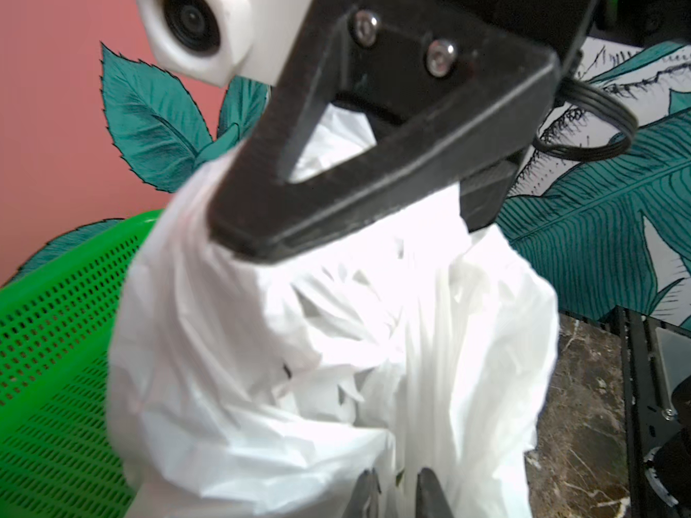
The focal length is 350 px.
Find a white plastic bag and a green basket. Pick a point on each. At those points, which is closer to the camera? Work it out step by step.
White plastic bag: at (336, 363), depth ≈ 7.2 cm
Green basket: at (16, 491), depth ≈ 29.7 cm
Depths: 7.2 < 29.7
Answer: white plastic bag
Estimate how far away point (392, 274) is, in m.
0.08
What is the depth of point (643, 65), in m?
0.45
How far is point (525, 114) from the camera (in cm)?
8.1
